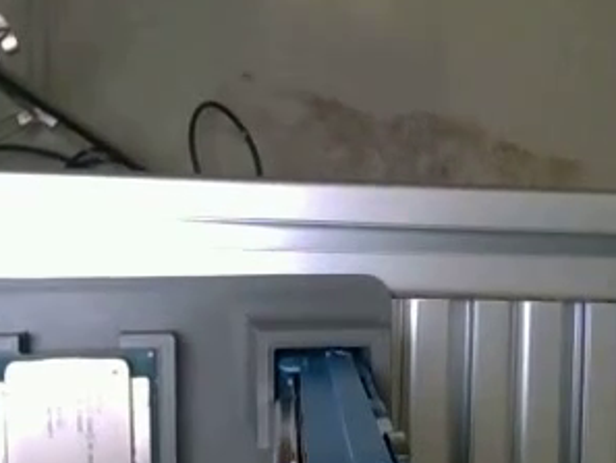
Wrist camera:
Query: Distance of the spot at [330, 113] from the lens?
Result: 112.6 cm
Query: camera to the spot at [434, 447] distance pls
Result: 28.0 cm
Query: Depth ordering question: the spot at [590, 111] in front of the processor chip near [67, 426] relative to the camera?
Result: no
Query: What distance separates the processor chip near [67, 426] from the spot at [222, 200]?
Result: 8.7 cm
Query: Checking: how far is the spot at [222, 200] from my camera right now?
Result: 27.2 cm
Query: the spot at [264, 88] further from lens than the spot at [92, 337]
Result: yes
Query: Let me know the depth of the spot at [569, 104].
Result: 117.1 cm
